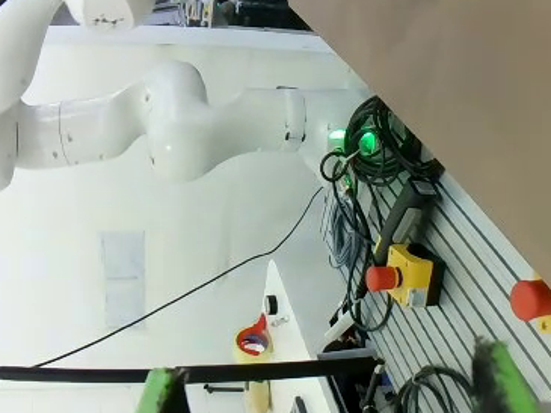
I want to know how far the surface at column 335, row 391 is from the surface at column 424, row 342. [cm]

Approximately 24.2 centimeters

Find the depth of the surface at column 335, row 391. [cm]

Approximately 98.8 centimeters

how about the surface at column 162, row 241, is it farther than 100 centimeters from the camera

Yes

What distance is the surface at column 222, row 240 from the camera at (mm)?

Approximately 1422 millimeters

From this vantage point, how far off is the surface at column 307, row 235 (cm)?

Approximately 142.6 centimeters

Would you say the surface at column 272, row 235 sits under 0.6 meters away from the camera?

No

